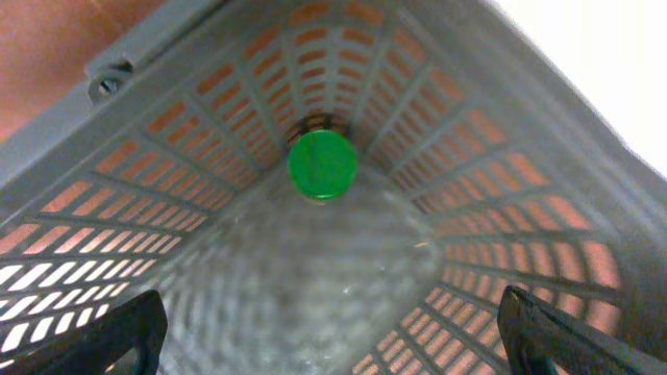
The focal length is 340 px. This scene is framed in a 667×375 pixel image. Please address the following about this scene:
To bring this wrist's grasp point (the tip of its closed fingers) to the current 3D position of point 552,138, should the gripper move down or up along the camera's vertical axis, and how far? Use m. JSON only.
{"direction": "up", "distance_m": 0.060}

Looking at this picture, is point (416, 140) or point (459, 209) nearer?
point (416, 140)

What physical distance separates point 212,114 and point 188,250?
21.4 cm

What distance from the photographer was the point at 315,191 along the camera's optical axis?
31.4 centimetres

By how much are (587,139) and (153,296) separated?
0.20 m

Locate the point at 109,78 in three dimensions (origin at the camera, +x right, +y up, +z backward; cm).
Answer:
(-10.6, 5.2, -15.8)

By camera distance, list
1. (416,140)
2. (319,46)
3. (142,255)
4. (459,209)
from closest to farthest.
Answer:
(319,46), (416,140), (459,209), (142,255)

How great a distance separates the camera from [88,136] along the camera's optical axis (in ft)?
0.55

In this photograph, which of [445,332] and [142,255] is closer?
[445,332]

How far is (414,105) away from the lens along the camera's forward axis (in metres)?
0.25

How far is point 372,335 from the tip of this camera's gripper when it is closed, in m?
0.32

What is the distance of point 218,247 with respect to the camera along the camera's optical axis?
39.0cm

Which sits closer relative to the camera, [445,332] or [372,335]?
[445,332]

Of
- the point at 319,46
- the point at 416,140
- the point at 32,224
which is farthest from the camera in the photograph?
the point at 416,140

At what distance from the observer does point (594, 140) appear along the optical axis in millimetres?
163

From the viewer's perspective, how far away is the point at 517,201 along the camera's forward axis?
0.762ft

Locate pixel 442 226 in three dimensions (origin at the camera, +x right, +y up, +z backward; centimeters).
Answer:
(11.6, -4.1, -36.4)

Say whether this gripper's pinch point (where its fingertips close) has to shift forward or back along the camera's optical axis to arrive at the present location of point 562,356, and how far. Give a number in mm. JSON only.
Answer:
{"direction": "back", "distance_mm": 29}

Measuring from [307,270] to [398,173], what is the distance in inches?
5.97

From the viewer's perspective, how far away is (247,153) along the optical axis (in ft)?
1.06

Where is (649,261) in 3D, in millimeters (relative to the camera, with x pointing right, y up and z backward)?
(158, -37, -168)

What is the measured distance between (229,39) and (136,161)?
99mm

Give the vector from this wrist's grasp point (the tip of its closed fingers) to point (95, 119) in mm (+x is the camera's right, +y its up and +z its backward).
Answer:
(-116, 68, -68)

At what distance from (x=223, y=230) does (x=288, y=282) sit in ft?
0.32

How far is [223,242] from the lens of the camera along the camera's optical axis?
0.39m

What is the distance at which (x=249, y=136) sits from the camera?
0.30 m

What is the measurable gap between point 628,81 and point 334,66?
381mm
